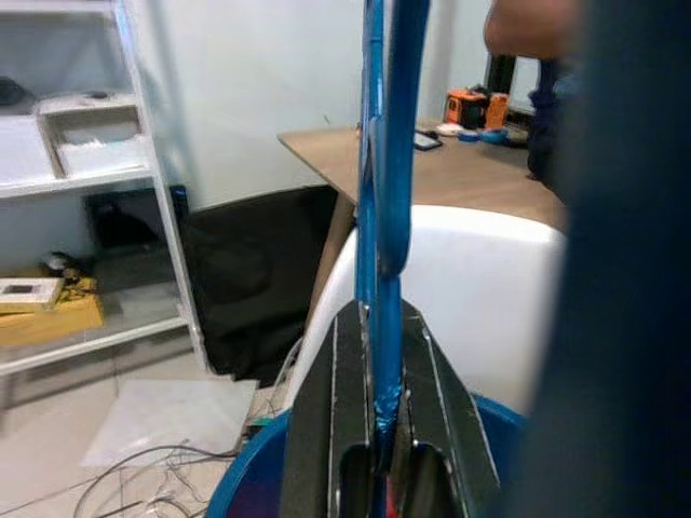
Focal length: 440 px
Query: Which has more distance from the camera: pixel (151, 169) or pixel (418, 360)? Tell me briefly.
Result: The more distant is pixel (151, 169).
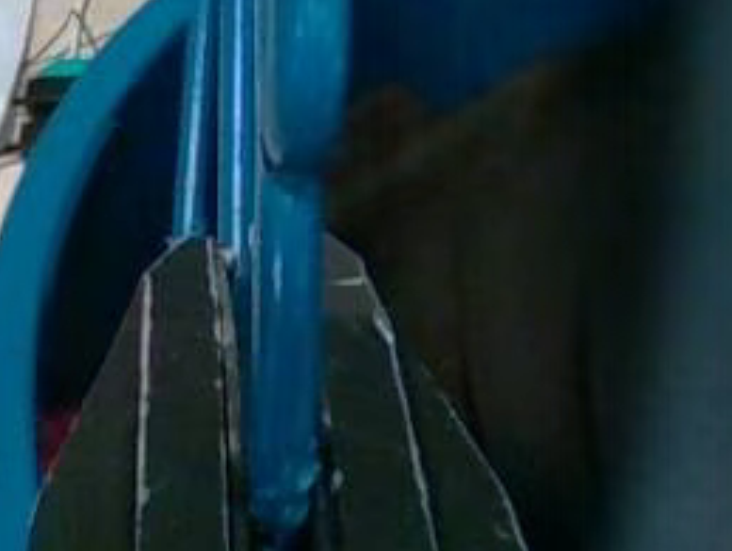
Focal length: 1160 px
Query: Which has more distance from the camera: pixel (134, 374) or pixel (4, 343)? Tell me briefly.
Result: The more distant is pixel (4, 343).
